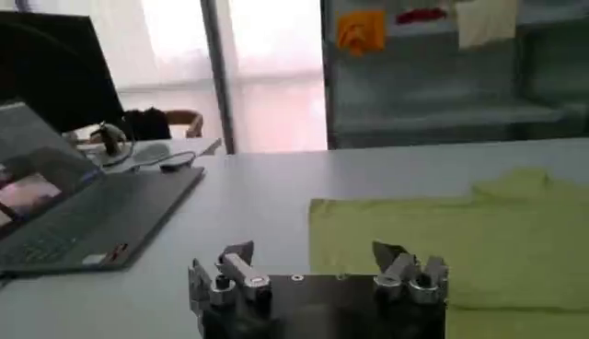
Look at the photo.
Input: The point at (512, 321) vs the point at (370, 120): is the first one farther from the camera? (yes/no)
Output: no
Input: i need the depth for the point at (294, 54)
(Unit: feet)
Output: 5.8 ft
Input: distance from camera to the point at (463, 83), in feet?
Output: 5.0 ft
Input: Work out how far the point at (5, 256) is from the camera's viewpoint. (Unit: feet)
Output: 1.4 ft
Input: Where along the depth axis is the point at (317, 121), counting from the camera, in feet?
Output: 6.2 ft
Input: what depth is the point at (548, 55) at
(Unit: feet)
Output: 4.2 ft
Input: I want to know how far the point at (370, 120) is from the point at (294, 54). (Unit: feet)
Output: 2.4 ft
